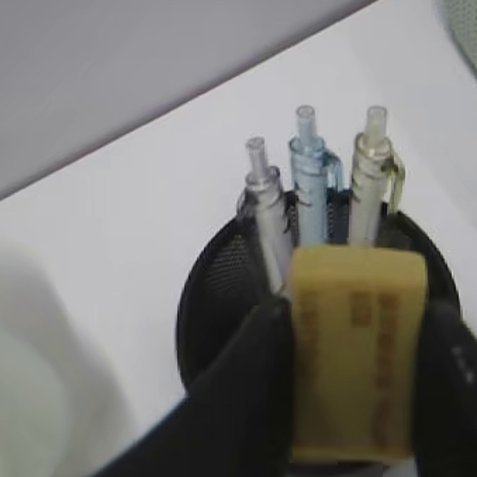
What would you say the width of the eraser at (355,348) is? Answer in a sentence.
The true width of the eraser at (355,348) is 1.8 centimeters.

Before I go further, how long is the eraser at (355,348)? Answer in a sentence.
Along its longest axis, the eraser at (355,348) measures 3.5 centimeters.

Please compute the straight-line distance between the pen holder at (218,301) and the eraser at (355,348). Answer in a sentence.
Measured point to point, the pen holder at (218,301) and the eraser at (355,348) are 11.5 centimeters apart.

